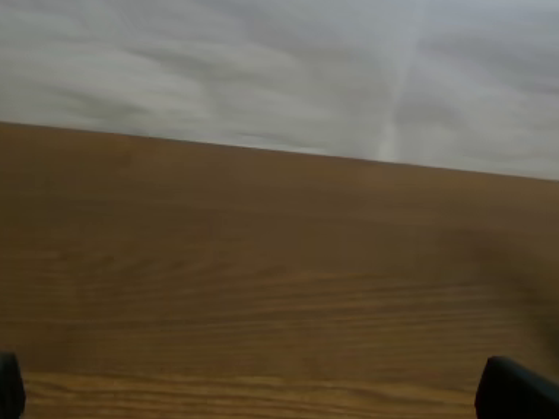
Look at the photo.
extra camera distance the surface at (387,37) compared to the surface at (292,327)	9.4 inches.
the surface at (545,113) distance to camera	26.9 inches.
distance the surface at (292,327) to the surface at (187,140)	14.1 inches.
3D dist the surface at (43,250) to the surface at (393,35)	18.7 inches.
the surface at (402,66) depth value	24.6 inches.
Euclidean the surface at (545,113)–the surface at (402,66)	8.9 inches.
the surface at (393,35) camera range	23.7 inches.
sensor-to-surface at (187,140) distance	25.1 inches.
